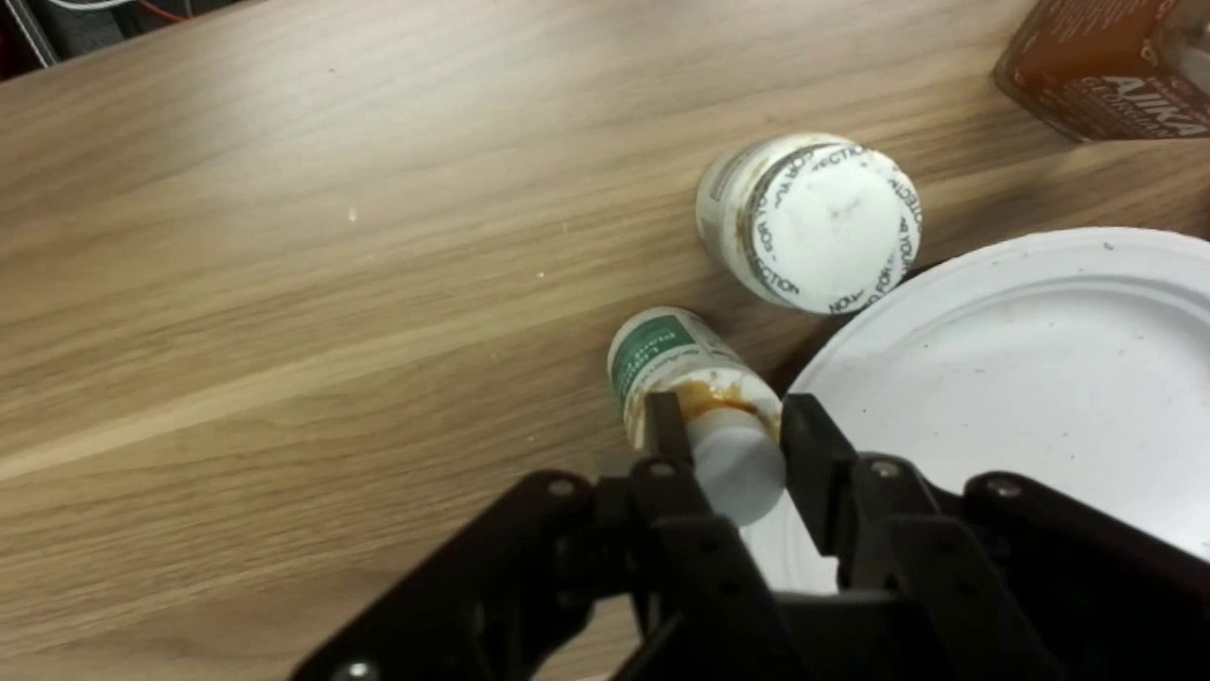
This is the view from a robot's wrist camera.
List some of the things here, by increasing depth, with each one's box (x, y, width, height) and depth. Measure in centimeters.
- white jar: [696, 133, 226, 181]; 16.0 cm
- brown bottle: [995, 0, 215, 140]; 18.7 cm
- white paper plate: [742, 228, 468, 365]; 25.3 cm

